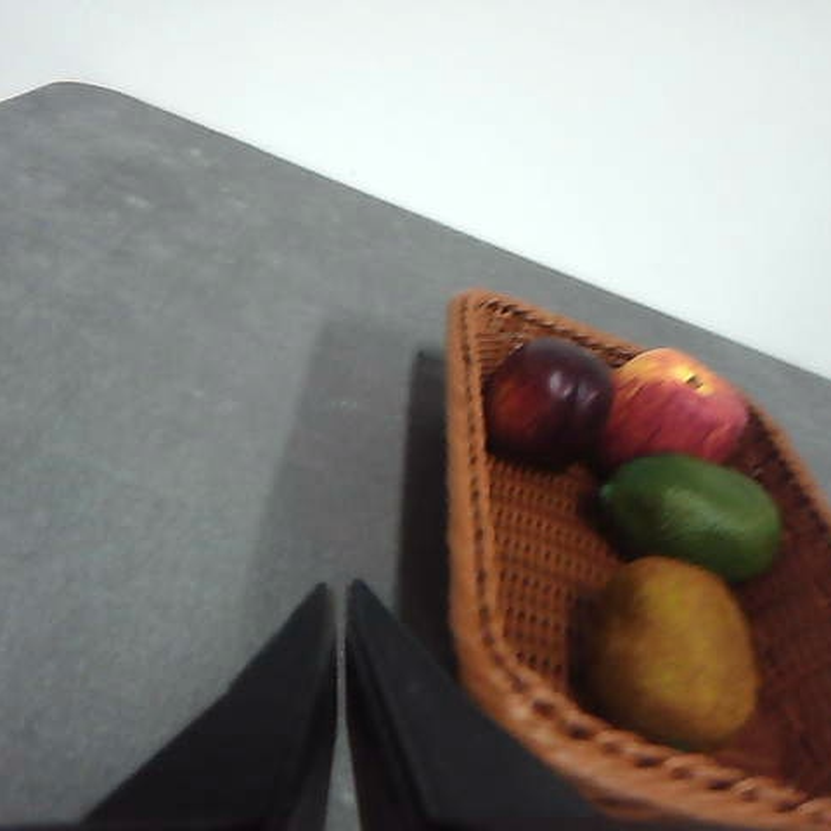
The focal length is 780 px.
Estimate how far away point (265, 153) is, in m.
0.705
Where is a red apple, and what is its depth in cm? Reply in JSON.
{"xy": [672, 405], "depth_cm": 38.4}
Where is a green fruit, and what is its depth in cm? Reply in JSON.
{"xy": [693, 515], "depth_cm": 34.5}
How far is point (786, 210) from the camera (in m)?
0.693
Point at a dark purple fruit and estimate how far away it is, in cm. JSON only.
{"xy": [546, 399], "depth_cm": 37.4}
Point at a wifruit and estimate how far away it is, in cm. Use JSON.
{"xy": [672, 648], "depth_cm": 26.3}
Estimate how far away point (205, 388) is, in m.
0.379
